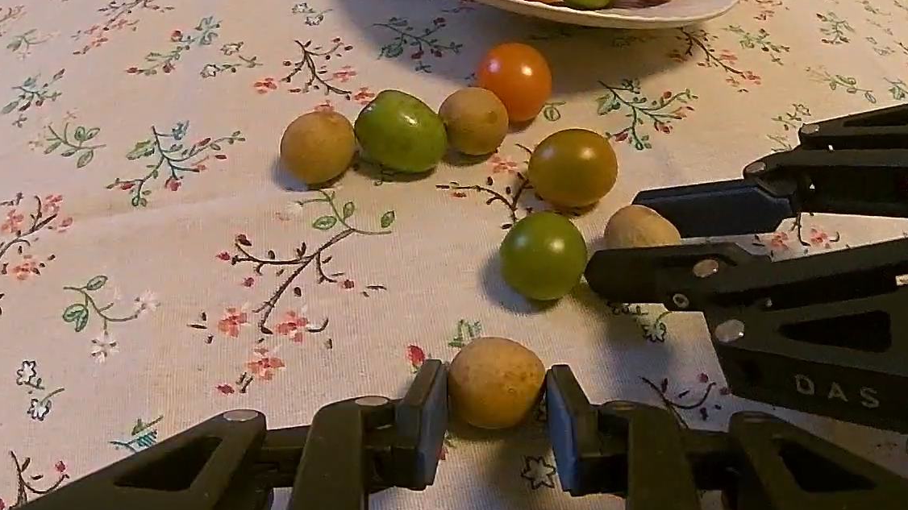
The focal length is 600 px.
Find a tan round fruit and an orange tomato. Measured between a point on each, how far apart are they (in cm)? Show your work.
Tan round fruit: pixel (495, 382), depth ≈ 14.4 cm
Orange tomato: pixel (514, 80), depth ≈ 23.1 cm
Difference in the image plane ≈ 9.7 cm
Depth difference = 23.1 − 14.4 = 8.7 cm
Total distance = √(difference in the image plane² + depth difference²) = √(9.7² + 8.7²) = 13.0 cm
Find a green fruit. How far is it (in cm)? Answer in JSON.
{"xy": [399, 130], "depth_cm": 20.5}
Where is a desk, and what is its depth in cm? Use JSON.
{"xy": [70, 139], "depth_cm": 21.0}
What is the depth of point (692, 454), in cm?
9.0
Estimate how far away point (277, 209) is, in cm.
20.1
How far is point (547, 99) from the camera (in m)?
0.24
